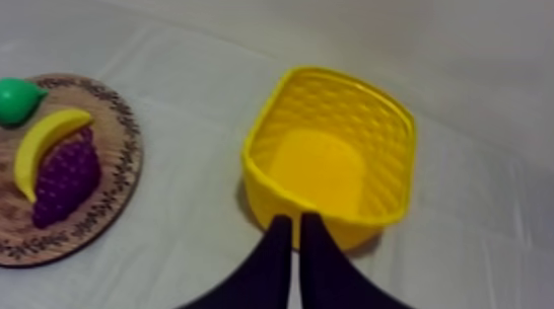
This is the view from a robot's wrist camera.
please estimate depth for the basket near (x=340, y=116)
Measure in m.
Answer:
around 0.548 meters
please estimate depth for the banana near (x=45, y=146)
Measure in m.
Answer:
around 0.440 meters
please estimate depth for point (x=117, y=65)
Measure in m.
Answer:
around 0.583 meters
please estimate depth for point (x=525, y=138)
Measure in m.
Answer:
around 0.632 meters
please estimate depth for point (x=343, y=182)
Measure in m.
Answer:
around 0.528 meters
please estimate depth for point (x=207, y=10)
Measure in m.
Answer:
around 0.653 meters
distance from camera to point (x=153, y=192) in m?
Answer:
around 0.459 meters
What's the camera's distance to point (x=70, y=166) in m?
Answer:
around 0.400 meters
